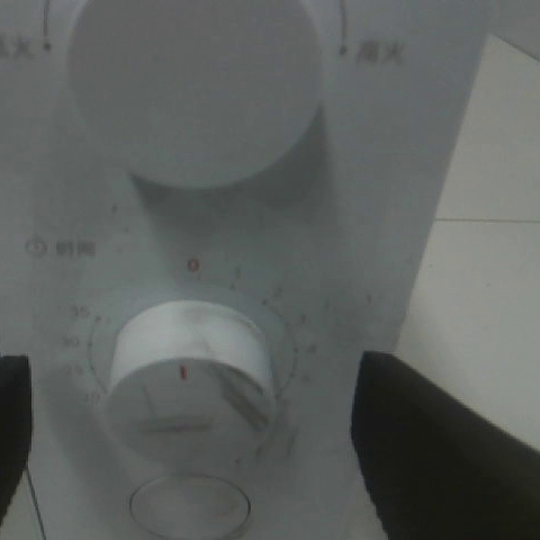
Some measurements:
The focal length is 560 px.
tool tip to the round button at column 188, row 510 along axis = 2.7 centimeters
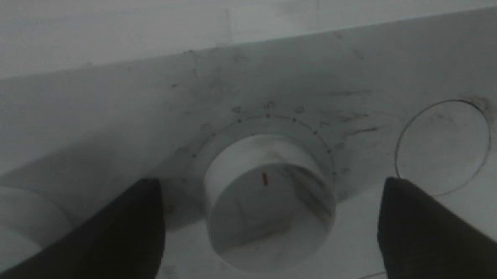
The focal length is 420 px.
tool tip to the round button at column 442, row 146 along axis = 2.3 centimeters
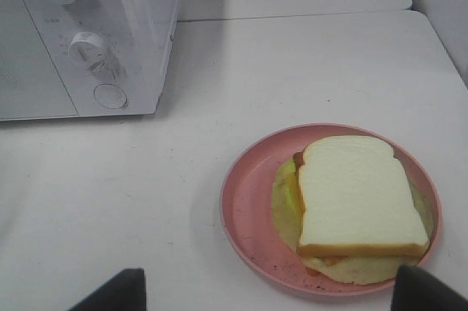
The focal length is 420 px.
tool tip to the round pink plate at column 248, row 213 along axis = 28.7 centimeters
